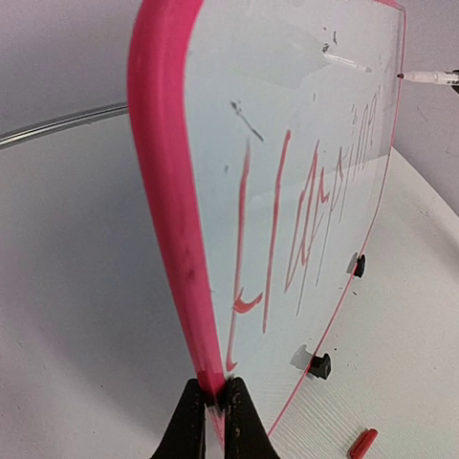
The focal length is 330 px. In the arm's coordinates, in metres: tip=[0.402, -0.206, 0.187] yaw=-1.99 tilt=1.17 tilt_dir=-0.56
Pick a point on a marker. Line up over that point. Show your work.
Marker: pixel (450, 78)
Where the gripper would land: (147, 426)
Offset right in the picture ≈ 0.151 m
Offset up in the picture ≈ 0.177 m
Picture right, in the arm's axes = (cos(yaw), sin(yaw)) = (cos(-1.99), sin(-1.99)) = (-0.407, -0.913)
Picture up, in the arm's axes = (-sin(yaw), cos(yaw)) = (0.913, -0.407)
Move = offset right · picture right + offset up · picture up = 0.151 · (-0.407, -0.913) + 0.177 · (0.913, -0.407) = (0.100, -0.210) m
New position = tip + move = (0.402, -0.206) + (0.100, -0.210) = (0.502, -0.416) m
Length of the move = √(0.100² + (-0.210)²) = 0.233 m
Lined up already (within 0.02 m)? 0.233 ≥ 0.02, so no
